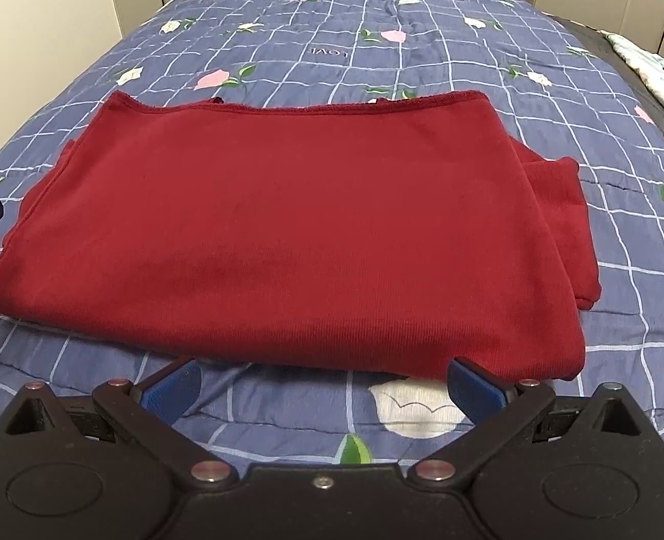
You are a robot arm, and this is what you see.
Query: Is point (504, 289) nearer to the camera than point (208, 237), or the other way round? Answer in a sentence.
Result: I'd say point (504, 289).
Query: Quick one: depth of point (433, 183) in cm? Tell me briefly.
Result: 26.0cm from the camera.
Query: depth of point (128, 311)
I need it in cm. Tell me briefly.
Result: About 19.3cm.
Query: How far away does point (517, 368) sit from the point where this was shot in cm? Tell me briefly.
Result: Roughly 16.8cm.
Query: which is deeper point (547, 164) or point (127, 110)
Answer in a sentence.
Result: The farther one is point (127, 110).
Query: Report the point-to-point distance between point (128, 311) and point (504, 289). I need it in cm. Answer in a sentence.
Result: I'd say 20.7cm.
